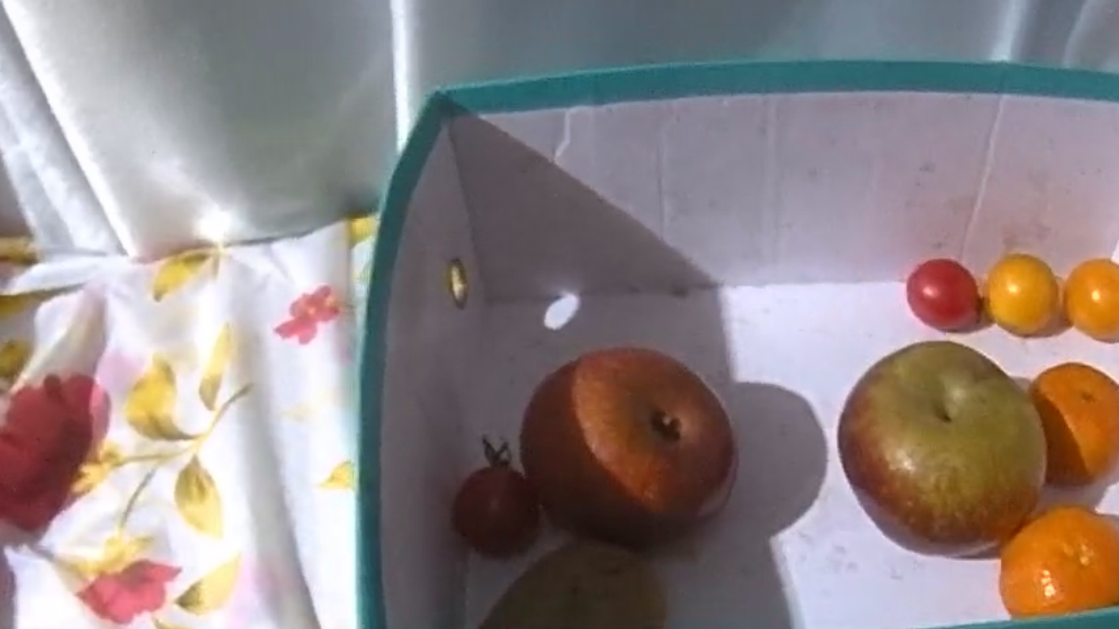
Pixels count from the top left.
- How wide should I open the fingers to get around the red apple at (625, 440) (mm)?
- ~65 mm
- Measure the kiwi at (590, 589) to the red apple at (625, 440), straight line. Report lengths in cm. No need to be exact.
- ~4 cm
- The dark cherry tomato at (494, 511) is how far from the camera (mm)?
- ~316 mm
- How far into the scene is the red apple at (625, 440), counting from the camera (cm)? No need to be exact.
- ~29 cm
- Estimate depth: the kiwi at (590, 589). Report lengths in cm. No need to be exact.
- ~28 cm
